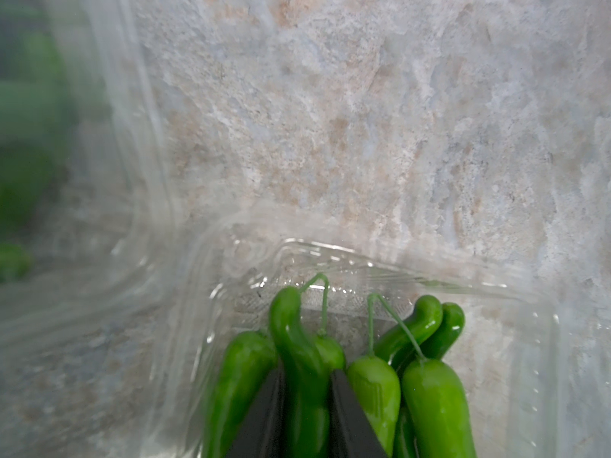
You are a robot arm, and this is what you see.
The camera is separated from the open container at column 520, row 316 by 15.4 cm.
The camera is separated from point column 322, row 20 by 12.8 cm.
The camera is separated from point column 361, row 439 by 6.2 cm.
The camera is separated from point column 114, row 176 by 9.5 cm.
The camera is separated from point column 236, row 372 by 8.9 cm.
